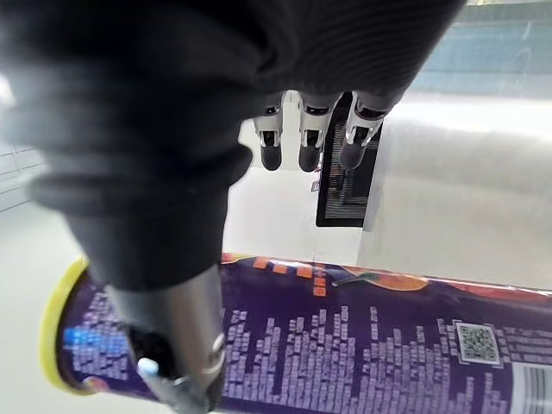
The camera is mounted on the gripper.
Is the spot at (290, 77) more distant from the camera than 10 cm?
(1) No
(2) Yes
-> 1
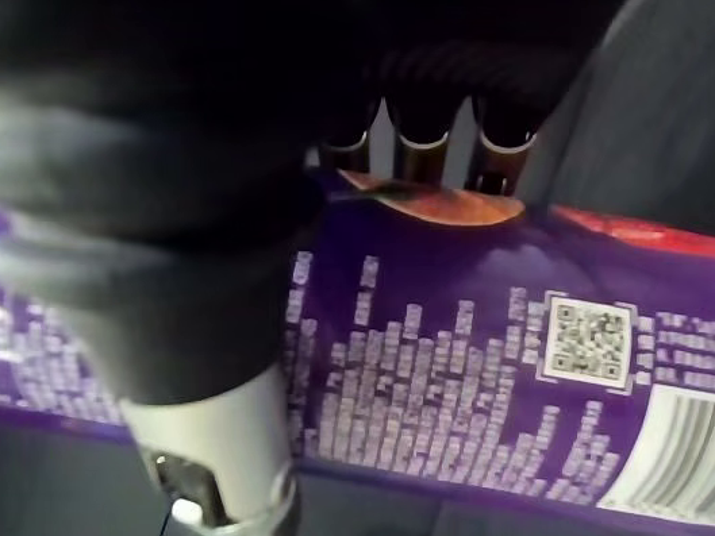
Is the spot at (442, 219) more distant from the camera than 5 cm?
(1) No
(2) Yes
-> 2
